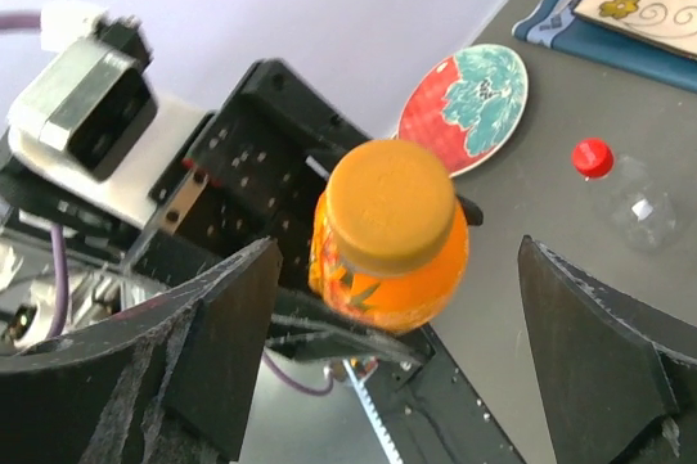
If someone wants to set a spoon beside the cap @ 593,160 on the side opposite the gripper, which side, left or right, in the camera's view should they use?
right
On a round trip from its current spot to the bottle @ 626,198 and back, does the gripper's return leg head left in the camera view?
yes
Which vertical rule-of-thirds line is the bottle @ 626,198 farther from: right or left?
left
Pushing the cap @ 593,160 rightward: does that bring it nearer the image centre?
no
